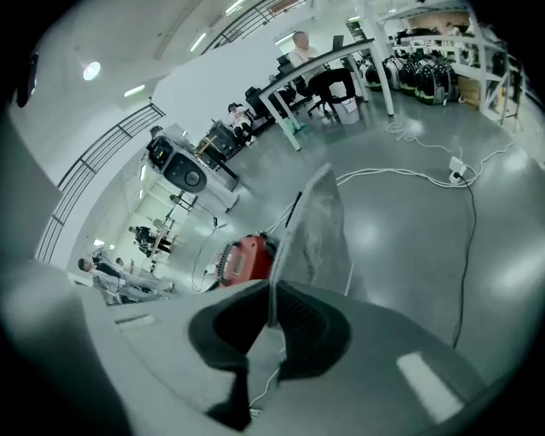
From the camera, how far is point x=376, y=240, in inches? Tell me briefly.
Answer: Point x=376, y=240 appears at a camera distance of 20.5 inches.
depth of point x=188, y=153
[inches] Tell me briefly.
Answer: The estimated depth of point x=188, y=153 from the camera is 42.0 inches.
Please report the distance between the lens and point x=249, y=172. [inches] Tell me briefly.
Answer: The estimated depth of point x=249, y=172 from the camera is 76.8 inches.
